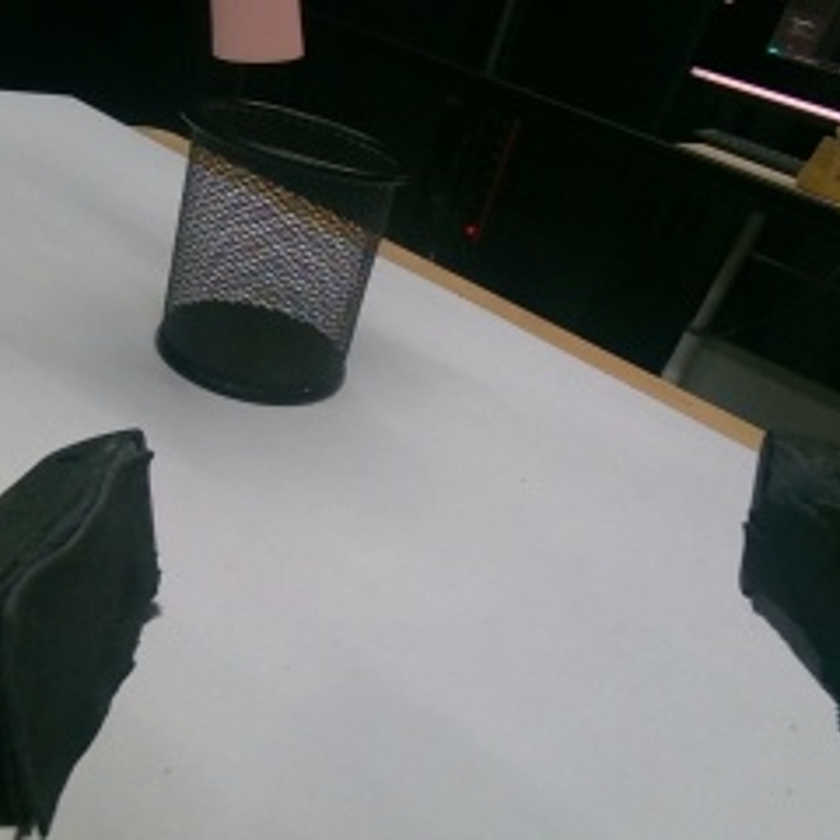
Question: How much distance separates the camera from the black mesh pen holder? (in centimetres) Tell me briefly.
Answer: Measured from the camera, the black mesh pen holder is 26.9cm away.

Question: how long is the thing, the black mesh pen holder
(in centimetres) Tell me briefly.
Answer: The longest side of the black mesh pen holder is approximately 12.4cm.

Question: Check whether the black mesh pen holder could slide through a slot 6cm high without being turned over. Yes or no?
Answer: No

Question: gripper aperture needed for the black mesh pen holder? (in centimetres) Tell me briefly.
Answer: Width-wise, the black mesh pen holder comes in at 7.6cm.

